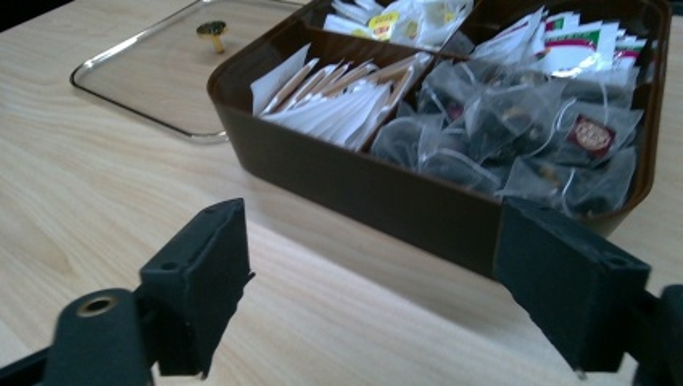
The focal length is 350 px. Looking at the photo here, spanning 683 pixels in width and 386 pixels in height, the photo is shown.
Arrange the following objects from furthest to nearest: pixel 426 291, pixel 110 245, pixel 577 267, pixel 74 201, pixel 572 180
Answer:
1. pixel 74 201
2. pixel 110 245
3. pixel 426 291
4. pixel 572 180
5. pixel 577 267

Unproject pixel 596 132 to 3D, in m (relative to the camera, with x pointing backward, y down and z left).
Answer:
(-0.179, -0.031, -0.131)

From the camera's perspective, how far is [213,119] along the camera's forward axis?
12.22 inches

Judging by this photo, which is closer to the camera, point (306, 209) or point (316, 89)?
point (306, 209)

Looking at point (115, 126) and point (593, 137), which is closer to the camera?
point (593, 137)

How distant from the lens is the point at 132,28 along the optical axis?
1.507ft

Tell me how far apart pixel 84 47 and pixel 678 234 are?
0.60m

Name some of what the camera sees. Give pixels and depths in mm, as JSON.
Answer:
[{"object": "small brass knob", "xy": [211, 29], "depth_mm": 368}, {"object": "brown four-compartment box", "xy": [355, 180], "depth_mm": 193}]

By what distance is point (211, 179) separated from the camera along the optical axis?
262 mm

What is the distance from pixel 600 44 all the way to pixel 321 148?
212mm

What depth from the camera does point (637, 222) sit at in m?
0.21

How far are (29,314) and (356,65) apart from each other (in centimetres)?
27.5

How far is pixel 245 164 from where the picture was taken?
0.25 metres

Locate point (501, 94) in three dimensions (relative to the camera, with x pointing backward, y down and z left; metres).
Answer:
(-0.182, -0.052, -0.084)

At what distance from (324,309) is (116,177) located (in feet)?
0.66

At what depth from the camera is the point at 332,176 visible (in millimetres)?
202

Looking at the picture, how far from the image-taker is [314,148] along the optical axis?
193mm

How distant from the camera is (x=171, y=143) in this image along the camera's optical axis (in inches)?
11.60
